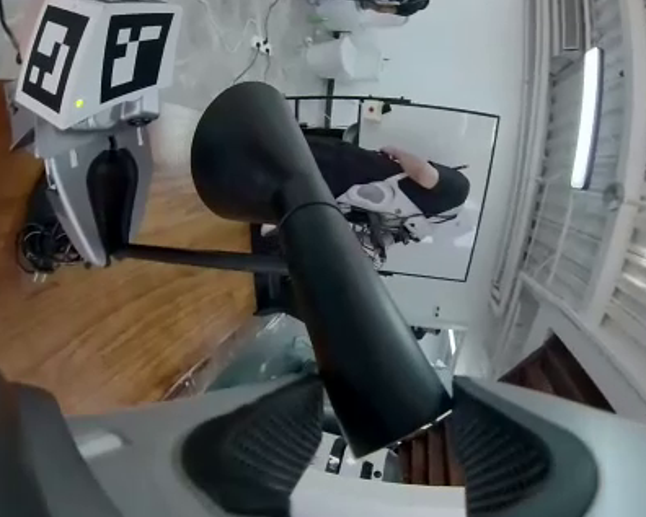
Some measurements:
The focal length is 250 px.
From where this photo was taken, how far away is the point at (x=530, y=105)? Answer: 1.96 m
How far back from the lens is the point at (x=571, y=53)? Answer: 1.21 m
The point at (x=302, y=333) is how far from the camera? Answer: 2.69 m
